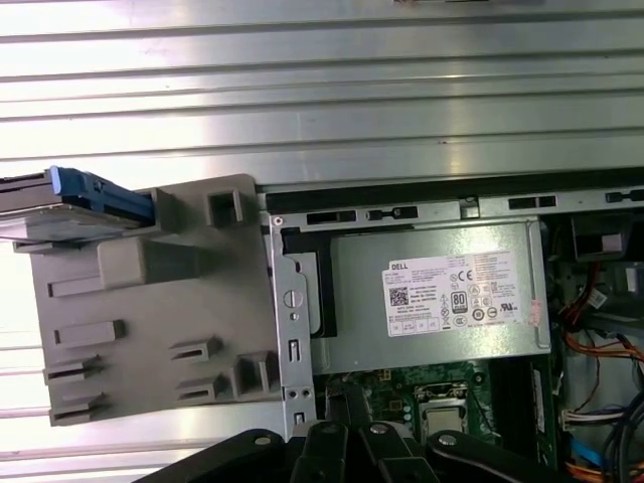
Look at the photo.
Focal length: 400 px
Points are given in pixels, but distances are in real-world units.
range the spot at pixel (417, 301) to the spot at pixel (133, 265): 167 millimeters.
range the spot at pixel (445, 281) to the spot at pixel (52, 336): 347 millimeters.
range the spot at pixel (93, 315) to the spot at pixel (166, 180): 143 millimeters.
